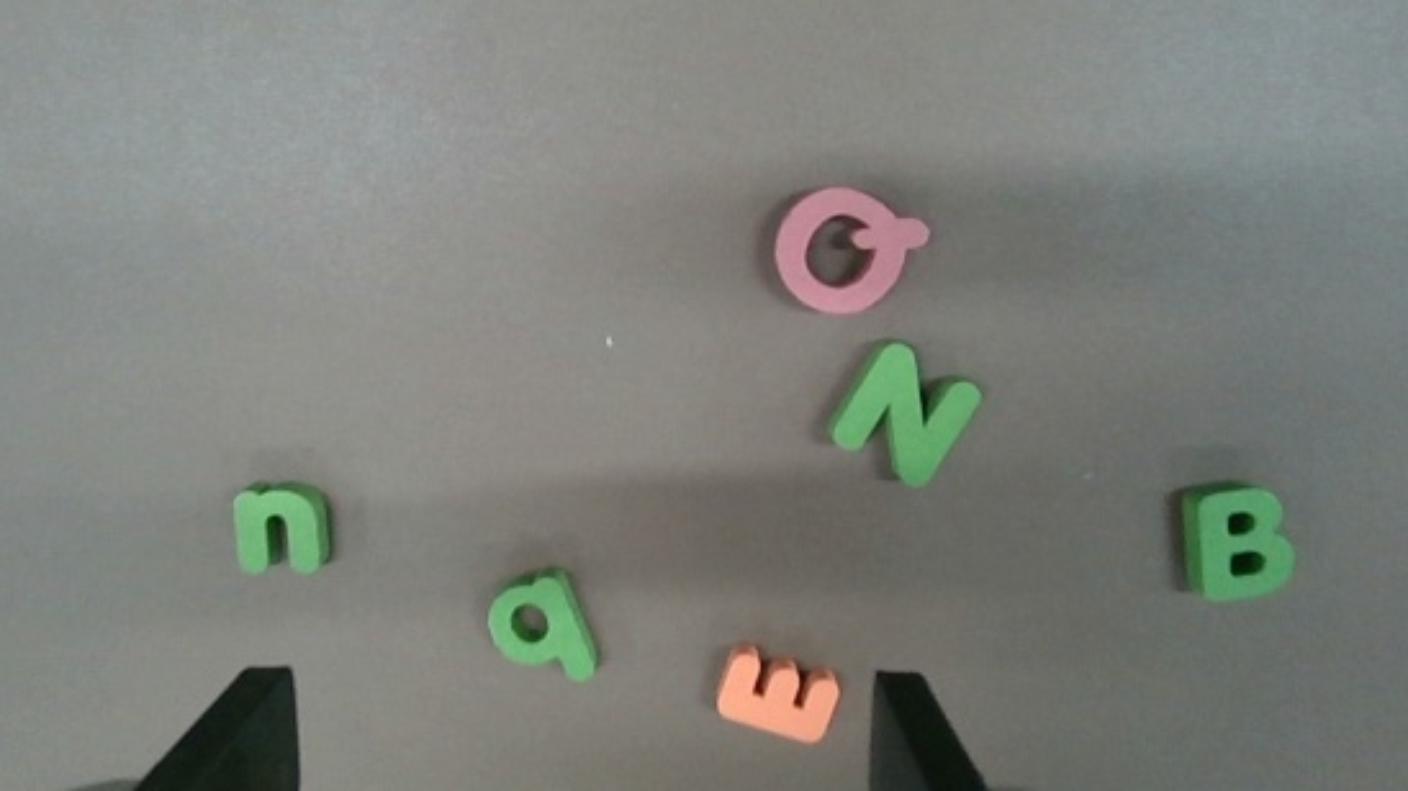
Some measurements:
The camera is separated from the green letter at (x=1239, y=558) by 0.276 metres.
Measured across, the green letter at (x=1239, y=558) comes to 0.025 metres.
